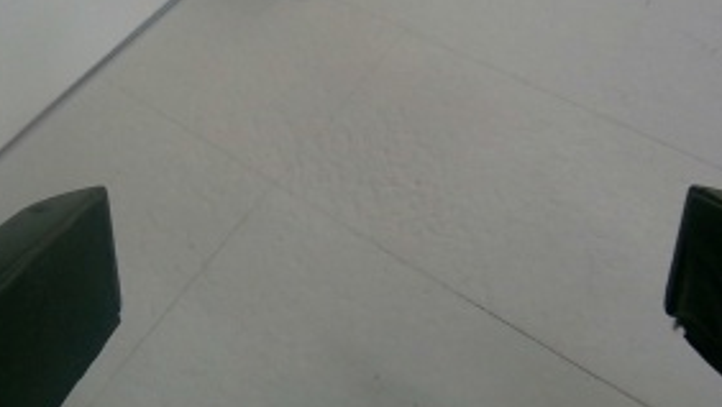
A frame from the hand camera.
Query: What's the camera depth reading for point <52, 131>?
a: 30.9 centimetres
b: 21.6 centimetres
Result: b
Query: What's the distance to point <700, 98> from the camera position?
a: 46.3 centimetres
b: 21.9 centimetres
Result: b
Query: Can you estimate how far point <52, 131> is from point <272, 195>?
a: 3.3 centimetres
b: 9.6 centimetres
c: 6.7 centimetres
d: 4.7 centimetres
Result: b
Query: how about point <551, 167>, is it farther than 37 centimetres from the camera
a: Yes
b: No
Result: b
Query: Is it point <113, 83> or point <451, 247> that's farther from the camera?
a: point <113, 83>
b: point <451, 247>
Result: a
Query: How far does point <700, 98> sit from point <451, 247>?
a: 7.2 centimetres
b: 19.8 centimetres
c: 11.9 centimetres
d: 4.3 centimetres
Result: c
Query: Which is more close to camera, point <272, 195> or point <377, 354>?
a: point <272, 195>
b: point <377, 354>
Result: b
